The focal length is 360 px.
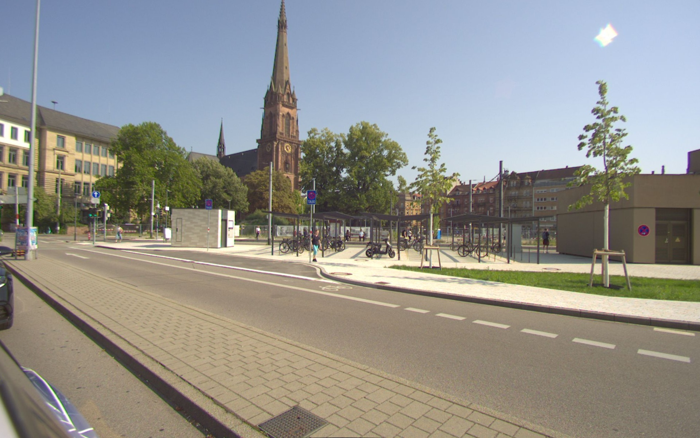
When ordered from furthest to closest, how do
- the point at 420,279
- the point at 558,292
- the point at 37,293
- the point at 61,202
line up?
1. the point at 61,202
2. the point at 420,279
3. the point at 558,292
4. the point at 37,293

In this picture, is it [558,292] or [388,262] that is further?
[388,262]

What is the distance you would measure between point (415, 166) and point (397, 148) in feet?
157

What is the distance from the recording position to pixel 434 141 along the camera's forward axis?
51.4 feet

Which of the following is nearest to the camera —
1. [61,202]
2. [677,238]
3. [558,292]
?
[558,292]

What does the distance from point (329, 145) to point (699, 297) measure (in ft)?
204

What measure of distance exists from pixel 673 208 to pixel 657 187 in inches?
54.4

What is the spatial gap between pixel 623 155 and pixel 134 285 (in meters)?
13.5

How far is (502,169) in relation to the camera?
1135 inches

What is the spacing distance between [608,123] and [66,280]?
1524 cm

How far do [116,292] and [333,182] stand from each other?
6179 centimetres

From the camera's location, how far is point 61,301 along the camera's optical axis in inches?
258

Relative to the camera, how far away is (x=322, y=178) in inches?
2593

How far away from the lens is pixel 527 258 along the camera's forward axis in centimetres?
2323

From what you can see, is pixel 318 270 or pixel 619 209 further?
pixel 619 209

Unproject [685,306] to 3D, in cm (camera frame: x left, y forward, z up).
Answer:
(-709, 755, -179)

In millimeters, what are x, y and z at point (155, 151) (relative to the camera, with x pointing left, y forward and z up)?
(35607, 68659, 12194)

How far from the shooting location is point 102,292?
295 inches

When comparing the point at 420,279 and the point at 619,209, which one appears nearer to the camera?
the point at 420,279

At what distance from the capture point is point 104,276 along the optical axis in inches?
424

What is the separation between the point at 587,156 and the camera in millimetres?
11236

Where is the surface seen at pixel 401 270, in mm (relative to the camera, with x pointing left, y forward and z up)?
(-2387, 15115, -2130)

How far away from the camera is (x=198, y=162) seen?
7771 cm
